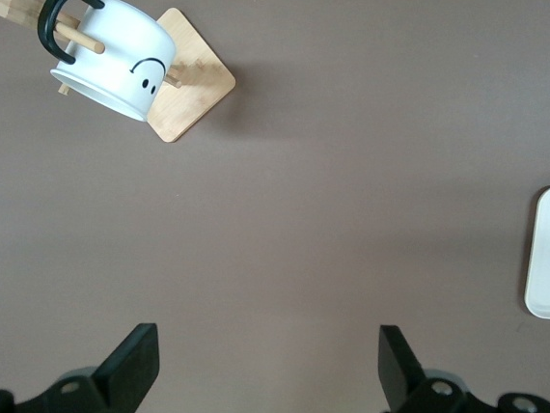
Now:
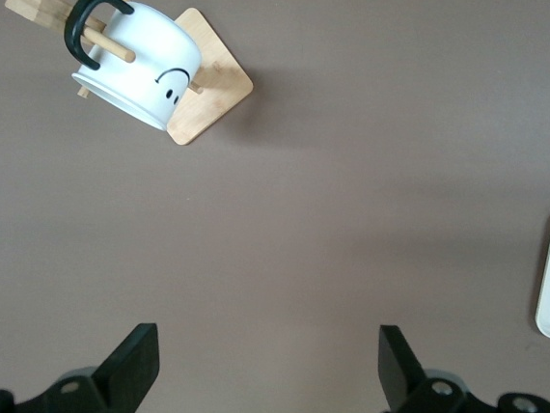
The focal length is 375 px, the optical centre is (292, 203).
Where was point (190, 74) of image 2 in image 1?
[165, 65]
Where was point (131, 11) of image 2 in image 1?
[102, 5]
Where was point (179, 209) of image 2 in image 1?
[169, 206]
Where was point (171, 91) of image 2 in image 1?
[147, 80]
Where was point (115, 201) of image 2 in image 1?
[106, 200]
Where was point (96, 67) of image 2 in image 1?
[72, 61]
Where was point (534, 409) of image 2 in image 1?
on the gripper
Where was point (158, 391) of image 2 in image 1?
[156, 387]
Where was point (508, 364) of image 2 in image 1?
[501, 346]
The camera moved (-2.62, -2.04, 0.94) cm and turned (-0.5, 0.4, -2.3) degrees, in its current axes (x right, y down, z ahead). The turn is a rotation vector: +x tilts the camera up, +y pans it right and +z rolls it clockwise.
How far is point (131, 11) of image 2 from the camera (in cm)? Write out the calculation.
Match in image 1: (102, 5)
Lens distortion: small
With the camera's turn undone = (102, 5) rotated by (0.5, -0.4, 2.3) degrees = (106, -8)
Disparity in x = 106 - 131 = -25 px
Pixels from centre = 106 - 292 = -186 px
Depth = (focal length * move right - pixels from centre * move ahead) / disparity = (375 * (-2.62) - (-186) * 0.94) / (-25) = (-982.5 - (-174.84)) / (-25) = -807.66 / (-25) = 32.3 cm
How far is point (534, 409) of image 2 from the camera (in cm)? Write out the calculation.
Match in image 1: it moves with the camera, so can't triangulate
Estimated depth ~ 9.3 cm
